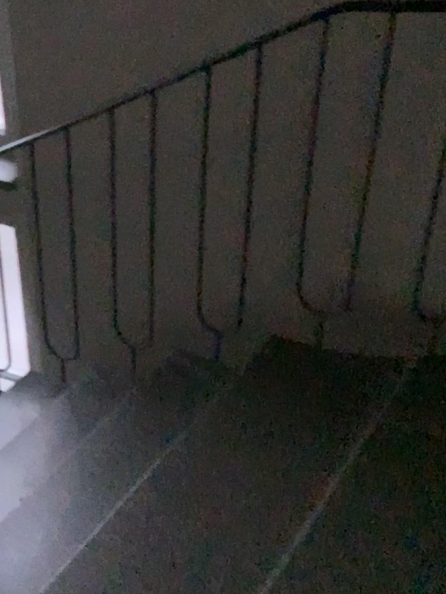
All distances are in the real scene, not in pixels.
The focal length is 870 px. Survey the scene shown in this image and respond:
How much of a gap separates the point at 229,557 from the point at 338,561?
216 millimetres

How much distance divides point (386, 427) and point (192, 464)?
48 cm

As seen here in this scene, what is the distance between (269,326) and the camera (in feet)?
9.64

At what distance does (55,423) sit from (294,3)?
4.46 feet

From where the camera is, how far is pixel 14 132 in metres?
3.06

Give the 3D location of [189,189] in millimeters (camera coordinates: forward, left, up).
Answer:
(2804, 111, 350)

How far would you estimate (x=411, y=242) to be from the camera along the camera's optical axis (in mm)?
2633

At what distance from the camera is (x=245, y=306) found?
115 inches

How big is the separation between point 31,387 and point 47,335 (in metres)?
0.26

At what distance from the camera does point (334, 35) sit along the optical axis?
91.9 inches

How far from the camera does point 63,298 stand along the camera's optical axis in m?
3.12

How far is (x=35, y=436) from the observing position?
2469mm

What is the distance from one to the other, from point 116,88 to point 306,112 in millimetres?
653

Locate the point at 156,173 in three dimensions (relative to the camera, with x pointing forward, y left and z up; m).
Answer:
(2.80, 0.22, 0.40)

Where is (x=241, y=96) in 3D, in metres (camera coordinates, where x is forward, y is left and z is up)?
(2.59, -0.06, 0.60)

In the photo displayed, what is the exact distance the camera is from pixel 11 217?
324 cm

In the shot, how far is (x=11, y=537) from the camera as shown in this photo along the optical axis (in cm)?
199
